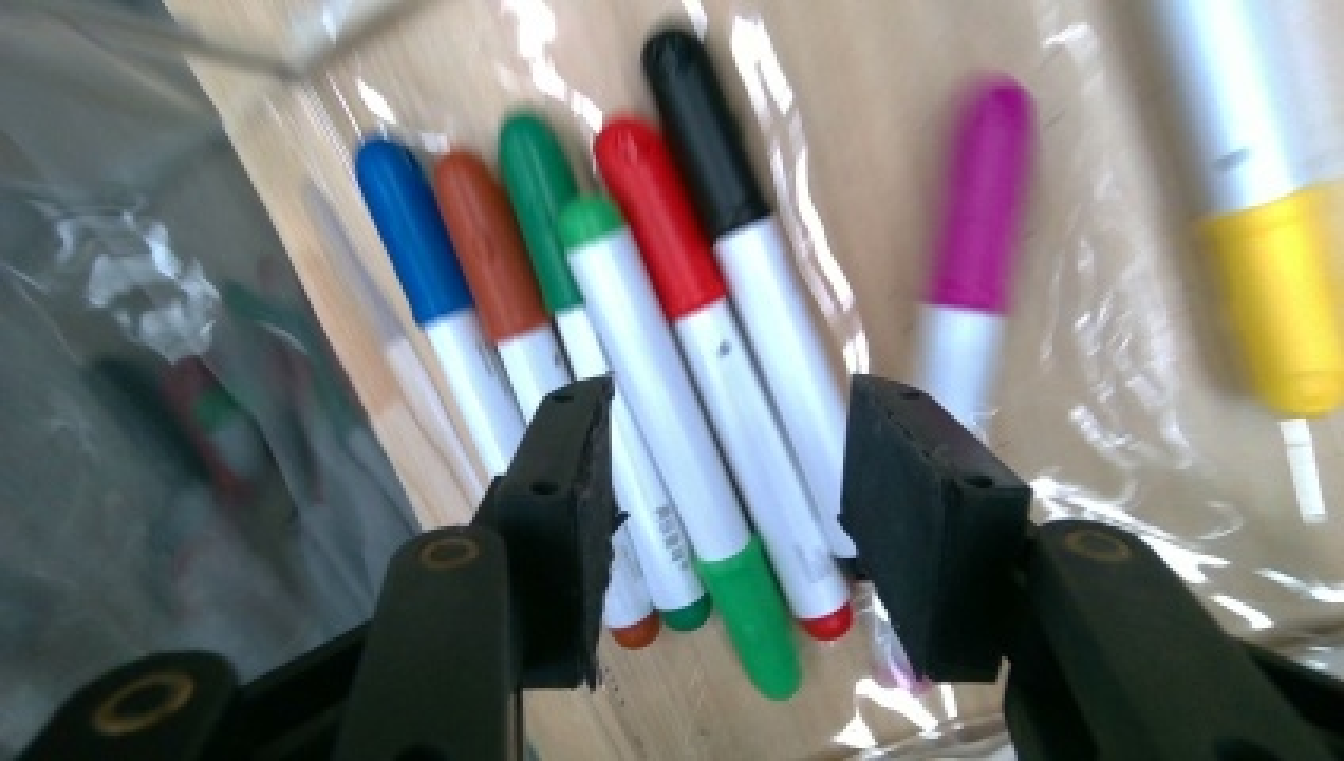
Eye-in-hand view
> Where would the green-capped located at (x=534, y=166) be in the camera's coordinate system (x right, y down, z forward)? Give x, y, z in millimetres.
[-31, -49, 155]
